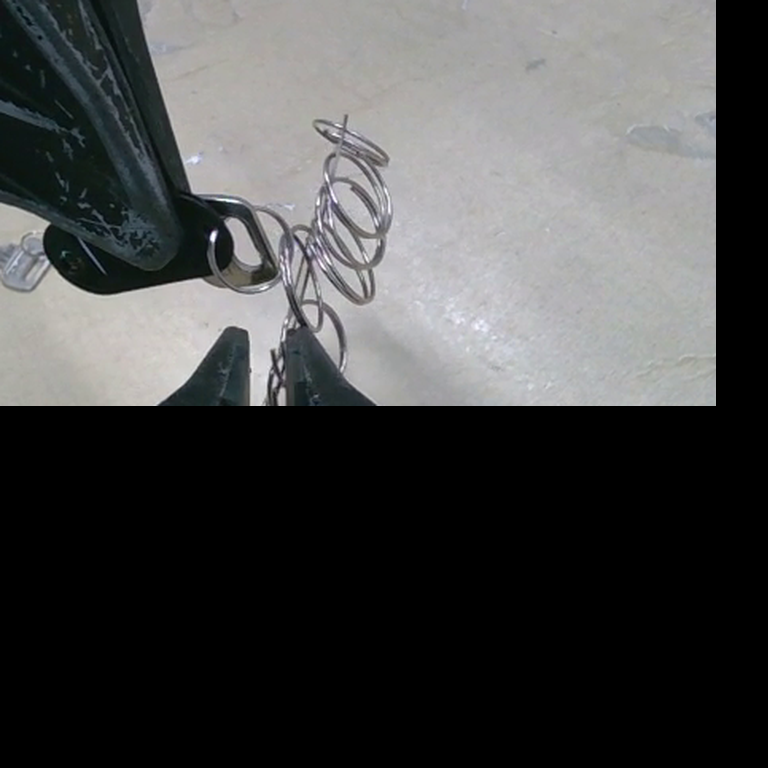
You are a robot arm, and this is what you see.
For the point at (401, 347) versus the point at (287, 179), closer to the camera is the point at (401, 347).
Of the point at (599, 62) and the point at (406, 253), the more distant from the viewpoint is the point at (599, 62).
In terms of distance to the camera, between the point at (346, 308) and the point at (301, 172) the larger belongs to the point at (301, 172).
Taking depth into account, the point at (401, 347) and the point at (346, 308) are 0.027 meters apart.
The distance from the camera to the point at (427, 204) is 0.284 meters.
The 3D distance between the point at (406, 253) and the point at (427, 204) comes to 0.025 meters.
